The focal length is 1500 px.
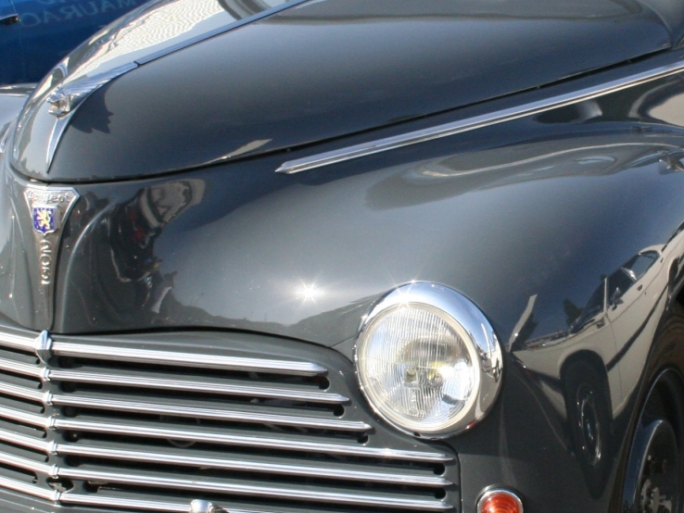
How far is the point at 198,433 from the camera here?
106 inches

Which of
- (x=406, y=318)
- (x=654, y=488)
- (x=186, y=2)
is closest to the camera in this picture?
(x=406, y=318)

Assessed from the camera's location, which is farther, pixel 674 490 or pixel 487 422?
pixel 674 490

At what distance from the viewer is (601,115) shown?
126 inches

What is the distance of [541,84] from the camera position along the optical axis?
3.21m

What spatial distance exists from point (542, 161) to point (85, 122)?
2.90 feet

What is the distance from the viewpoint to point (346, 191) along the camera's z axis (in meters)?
2.82

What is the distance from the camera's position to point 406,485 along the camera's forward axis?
8.55ft

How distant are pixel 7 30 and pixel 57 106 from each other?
2674 mm

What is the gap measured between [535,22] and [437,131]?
479 mm

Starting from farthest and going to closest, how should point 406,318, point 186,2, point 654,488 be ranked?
point 186,2 > point 654,488 > point 406,318

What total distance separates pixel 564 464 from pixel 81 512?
89 centimetres

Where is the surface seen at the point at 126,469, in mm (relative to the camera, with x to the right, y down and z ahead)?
(-393, 389, 2765)

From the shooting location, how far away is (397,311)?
252 cm

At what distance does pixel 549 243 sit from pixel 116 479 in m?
0.89

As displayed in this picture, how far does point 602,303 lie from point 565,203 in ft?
0.73

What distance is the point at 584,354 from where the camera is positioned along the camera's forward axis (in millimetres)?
2567

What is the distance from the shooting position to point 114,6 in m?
5.87

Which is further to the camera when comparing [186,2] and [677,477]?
[186,2]

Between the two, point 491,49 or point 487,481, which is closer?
point 487,481

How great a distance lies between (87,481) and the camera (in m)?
2.79

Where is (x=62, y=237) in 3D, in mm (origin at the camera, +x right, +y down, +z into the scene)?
(-508, -35, 2740)

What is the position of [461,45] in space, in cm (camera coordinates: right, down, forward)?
(26, -45, 321)
